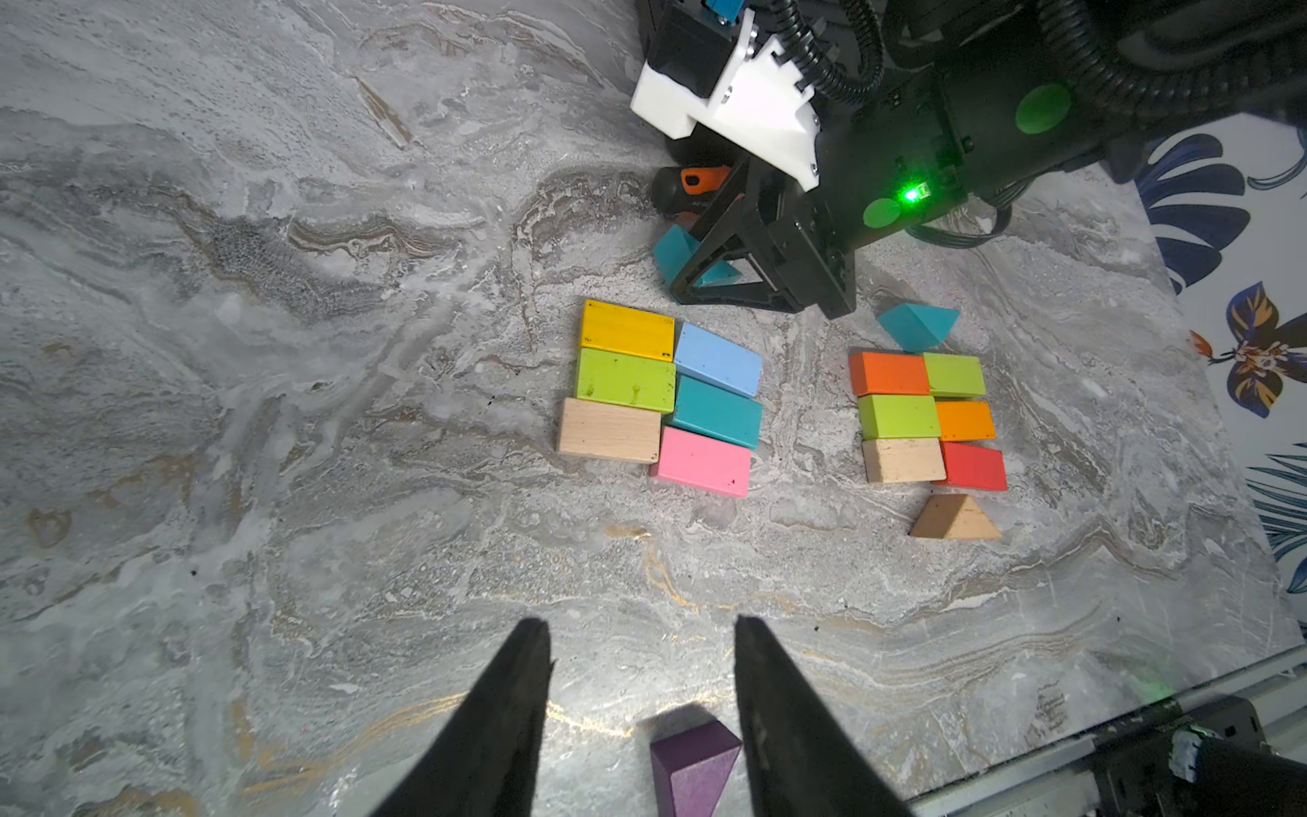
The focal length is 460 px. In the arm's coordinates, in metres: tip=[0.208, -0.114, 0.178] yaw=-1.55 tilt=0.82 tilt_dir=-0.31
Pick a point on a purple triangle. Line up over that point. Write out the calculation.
Purple triangle: at (693, 775)
Going straight down, the gripper lands at: (542, 575)
Error right in the picture: about 0.076 m
Error up in the picture: about -0.087 m
Picture right, in the arm's axes = (cos(yaw), sin(yaw)) = (cos(-1.55), sin(-1.55)) = (0.021, -1.000)
Picture up, in the arm's axes = (-sin(yaw), cos(yaw)) = (1.000, 0.021)
Move = error right * picture right + error up * picture up = 0.076 * (0.021, -1.000) + (-0.087) * (1.000, 0.021) = (-0.085, -0.078) m
New position = tip + move = (0.208, -0.114) + (-0.085, -0.078) = (0.123, -0.192) m
Length of the move = sqrt((-0.085)^2 + (-0.078)^2) = 0.115 m
Lined up before moving (within 0.02 m)? 0.115 >= 0.02, so no
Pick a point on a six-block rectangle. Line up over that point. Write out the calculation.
Six-block rectangle: at (657, 395)
Going straight down, the gripper lands at: (542, 575)
Error right in the picture: about 0.062 m
Error up in the picture: about 0.097 m
Picture right, in the arm's axes = (cos(yaw), sin(yaw)) = (cos(-1.55), sin(-1.55)) = (0.021, -1.000)
Picture up, in the arm's axes = (-sin(yaw), cos(yaw)) = (1.000, 0.021)
Move = error right * picture right + error up * picture up = 0.062 * (0.021, -1.000) + 0.097 * (1.000, 0.021) = (0.098, -0.060) m
New position = tip + move = (0.208, -0.114) + (0.098, -0.060) = (0.306, -0.174) m
Length of the move = sqrt(0.098^2 + (-0.060)^2) = 0.115 m
Lined up before moving (within 0.02 m)? 0.115 >= 0.02, so no
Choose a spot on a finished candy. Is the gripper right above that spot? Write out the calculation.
Finished candy: at (926, 424)
Going straight down, the gripper lands at: (542, 575)
Error right in the picture: about 0.274 m
Error up in the picture: about 0.093 m
Picture right, in the arm's axes = (cos(yaw), sin(yaw)) = (cos(-1.55), sin(-1.55)) = (0.021, -1.000)
Picture up, in the arm's axes = (-sin(yaw), cos(yaw)) = (1.000, 0.021)
Move = error right * picture right + error up * picture up = 0.274 * (0.021, -1.000) + 0.093 * (1.000, 0.021) = (0.099, -0.272) m
New position = tip + move = (0.208, -0.114) + (0.099, -0.272) = (0.307, -0.386) m
Length of the move = sqrt(0.099^2 + (-0.272)^2) = 0.289 m
Lined up (within 0.02 m)? 0.289 >= 0.02, so no
